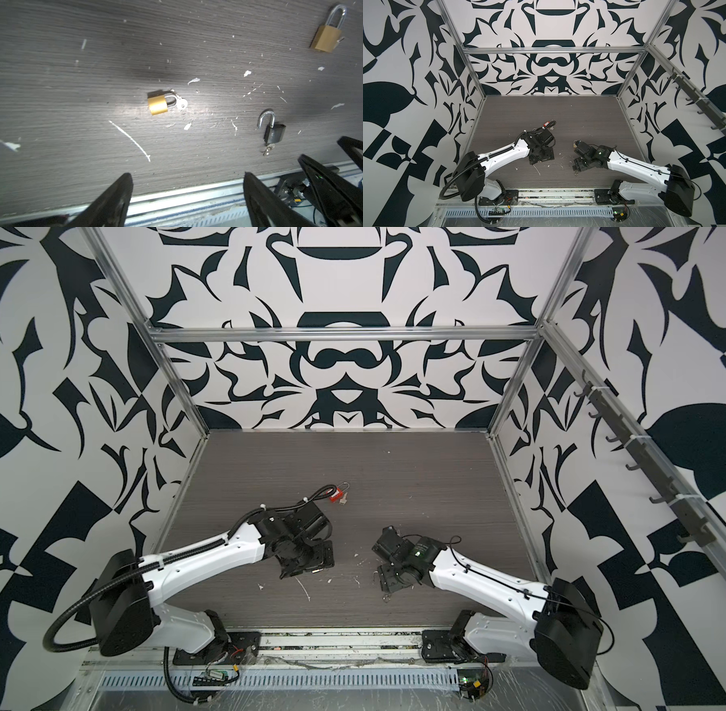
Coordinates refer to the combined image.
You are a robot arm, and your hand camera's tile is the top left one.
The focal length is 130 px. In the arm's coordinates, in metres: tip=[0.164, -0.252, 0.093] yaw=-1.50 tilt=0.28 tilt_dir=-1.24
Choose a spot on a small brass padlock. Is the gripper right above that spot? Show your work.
Small brass padlock: at (157, 105)
Going straight down, the gripper lands at: (167, 124)
Gap right in the picture ≈ -0.012 m
Gap up in the picture ≈ 0.031 m
Picture right, in the arm's axes = (cos(yaw), sin(yaw)) = (cos(-1.50), sin(-1.50)) = (0.071, -0.997)
Picture up, in the arm's axes = (-sin(yaw), cos(yaw)) = (0.997, 0.071)
Move = gap right · picture right + gap up · picture up = -0.012 · (0.071, -0.997) + 0.031 · (0.997, 0.071) = (0.030, 0.014) m
Target = tip + move = (0.164, -0.252) + (0.030, 0.014) = (0.194, -0.238) m
Length of the move = √(0.030² + 0.014²) = 0.033 m
Lined up (within 0.02 m)? 0.033 ≥ 0.02, so no
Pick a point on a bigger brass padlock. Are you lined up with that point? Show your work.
Bigger brass padlock: at (327, 38)
Going straight down, the gripper lands at: (167, 124)
Gap right in the picture ≈ 0.221 m
Gap up in the picture ≈ 0.099 m
Picture right, in the arm's axes = (cos(yaw), sin(yaw)) = (cos(-1.50), sin(-1.50)) = (0.071, -0.997)
Picture up, in the arm's axes = (-sin(yaw), cos(yaw)) = (0.997, 0.071)
Move = gap right · picture right + gap up · picture up = 0.221 · (0.071, -0.997) + 0.099 · (0.997, 0.071) = (0.114, -0.213) m
Target = tip + move = (0.164, -0.252) + (0.114, -0.213) = (0.278, -0.465) m
Length of the move = √(0.114² + (-0.213)²) = 0.242 m
Lined up (within 0.02 m)? 0.242 ≥ 0.02, so no
